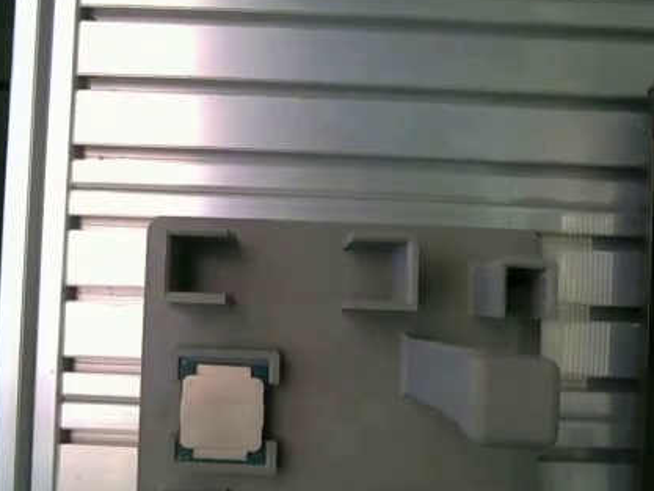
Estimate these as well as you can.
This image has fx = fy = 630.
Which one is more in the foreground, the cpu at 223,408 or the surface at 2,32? cpu at 223,408
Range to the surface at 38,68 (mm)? 345
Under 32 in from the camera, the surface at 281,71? Yes.
